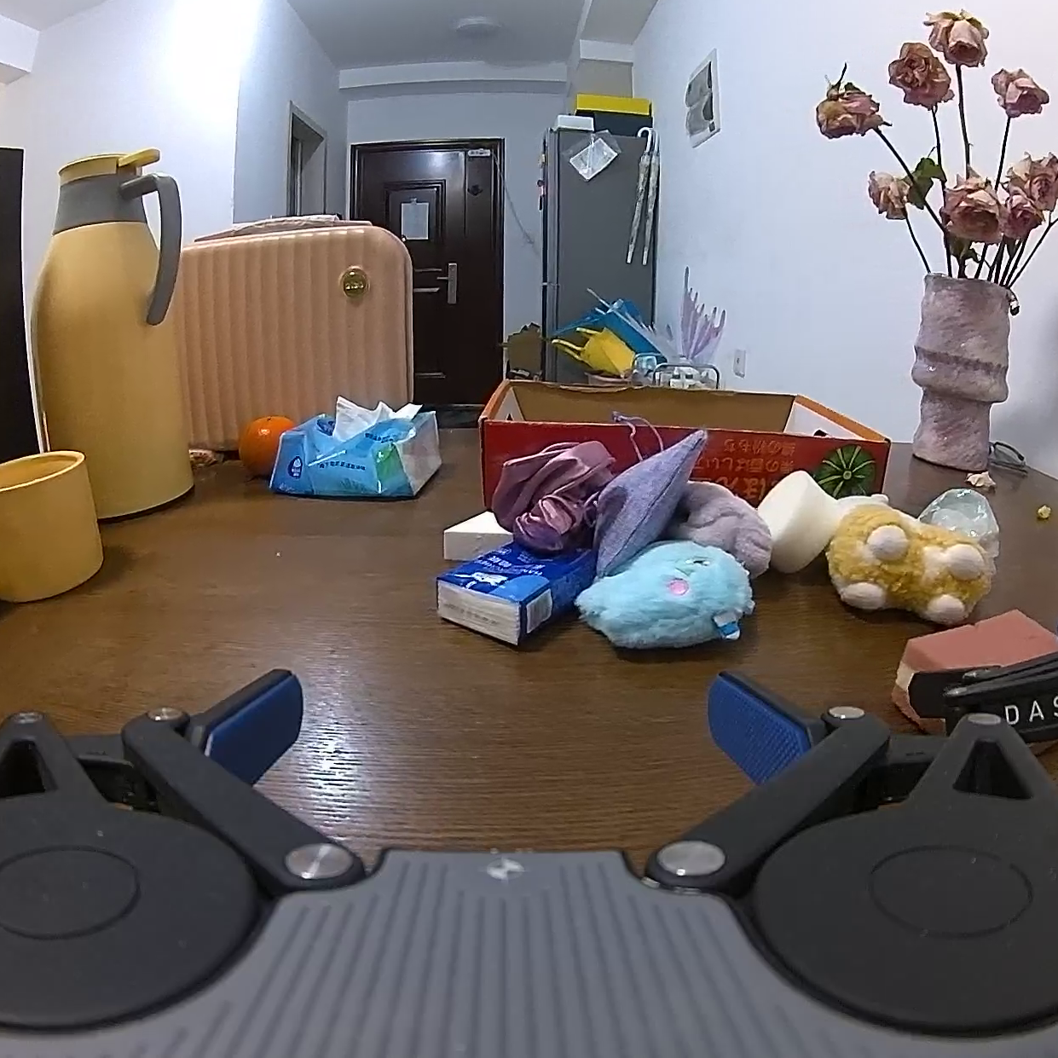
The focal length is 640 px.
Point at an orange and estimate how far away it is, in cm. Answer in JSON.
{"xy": [266, 442], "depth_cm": 55.6}
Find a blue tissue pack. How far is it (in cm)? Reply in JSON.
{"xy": [511, 588], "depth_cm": 30.5}
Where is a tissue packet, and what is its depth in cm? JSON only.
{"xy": [361, 457], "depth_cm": 50.6}
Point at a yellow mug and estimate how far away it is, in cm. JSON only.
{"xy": [24, 528], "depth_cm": 30.9}
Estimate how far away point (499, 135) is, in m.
4.122
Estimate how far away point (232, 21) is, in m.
2.058
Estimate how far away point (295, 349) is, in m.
0.599
